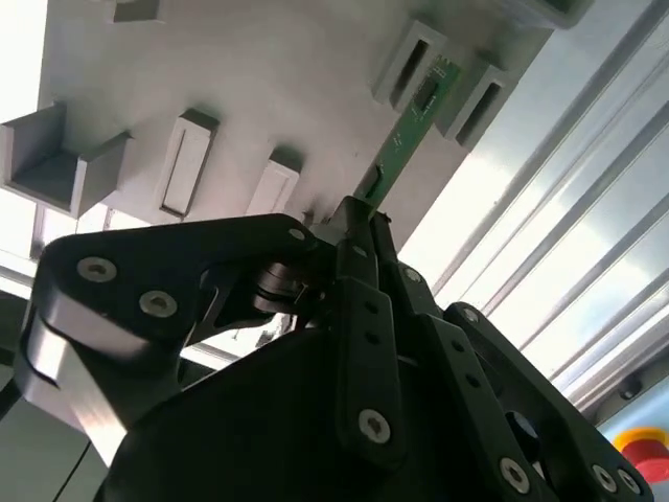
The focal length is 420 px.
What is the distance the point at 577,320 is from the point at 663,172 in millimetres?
106

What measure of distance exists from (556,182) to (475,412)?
0.189 metres

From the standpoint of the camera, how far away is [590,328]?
0.278 metres

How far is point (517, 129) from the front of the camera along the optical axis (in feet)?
0.691

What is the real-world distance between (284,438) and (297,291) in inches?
2.15

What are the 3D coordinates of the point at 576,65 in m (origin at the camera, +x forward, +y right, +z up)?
(0.194, 0.115, 0.086)

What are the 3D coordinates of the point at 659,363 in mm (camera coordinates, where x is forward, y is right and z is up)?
(282, 224, -80)

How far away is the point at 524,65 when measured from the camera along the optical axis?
0.192 metres

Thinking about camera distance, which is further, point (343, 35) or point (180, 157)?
point (180, 157)

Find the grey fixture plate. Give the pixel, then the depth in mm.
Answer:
(261, 63), 193 mm

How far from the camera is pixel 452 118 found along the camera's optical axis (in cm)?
18.5

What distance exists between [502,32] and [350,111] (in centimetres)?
7.6

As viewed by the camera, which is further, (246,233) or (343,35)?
(343,35)

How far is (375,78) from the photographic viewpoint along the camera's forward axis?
0.195 metres

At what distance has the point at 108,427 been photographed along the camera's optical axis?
66mm

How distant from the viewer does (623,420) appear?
0.916 feet

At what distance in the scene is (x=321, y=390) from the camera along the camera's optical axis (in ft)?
0.250

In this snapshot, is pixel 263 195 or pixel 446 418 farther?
pixel 263 195
